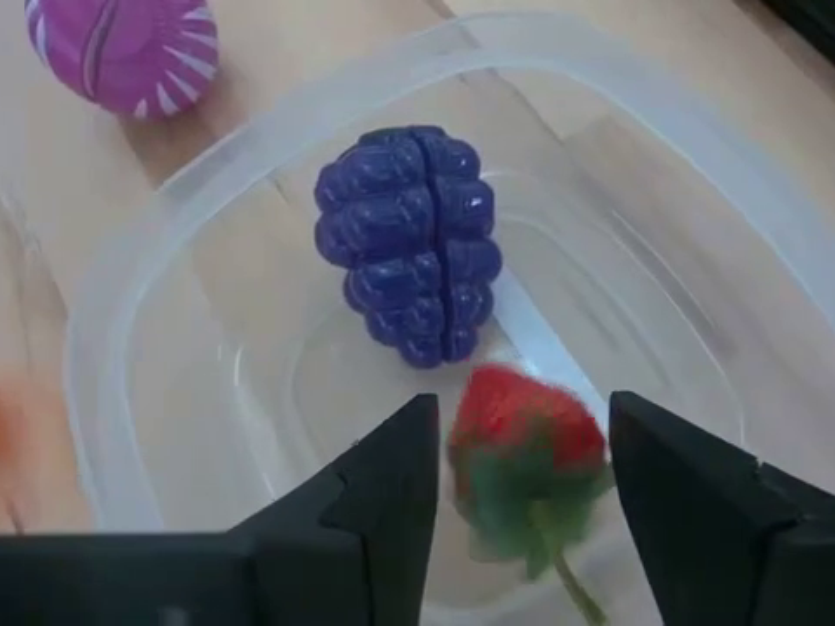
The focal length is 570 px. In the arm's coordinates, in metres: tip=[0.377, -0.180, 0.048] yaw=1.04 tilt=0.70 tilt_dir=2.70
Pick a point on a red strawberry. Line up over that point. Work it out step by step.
Red strawberry: pixel (512, 456)
Going straight down, the gripper lands at: (526, 412)
Offset right in the image ≈ -0.003 m
Offset up in the image ≈ -0.009 m
Image right, in the arm's axes = (cos(yaw), sin(yaw)) = (cos(1.04), sin(1.04)) = (0.506, 0.862)
Image up, in the arm's axes = (-sin(yaw), cos(yaw)) = (-0.862, 0.506)
Move = offset right × image right + offset up × image up = -0.003 × (0.506, 0.862) + (-0.009) × (-0.862, 0.506) = (0.006, -0.007) m
Goal = tip + move = (0.377, -0.180) + (0.006, -0.007) = (0.383, -0.187) m
Length of the move = √(0.006² + (-0.007)²) = 0.009 m
Lined up before moving (within 0.02 m)? 0.009 < 0.02, so yes
